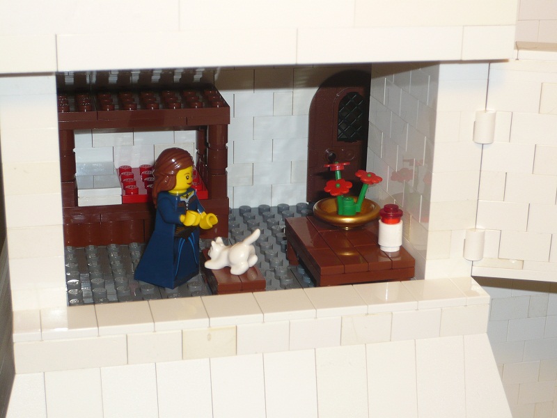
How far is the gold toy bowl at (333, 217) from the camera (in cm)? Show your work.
Edges: (312, 212), (379, 213)
True size ≈ 2.3 cm
Apparent size = √((379 − 312)² + (213 − 212)²) = 67 px
Focal length ≈ 1080 px
Depth = focal length × true size ÷ apparent size = 1080 × 2.3 ÷ 67 = 37.1 cm
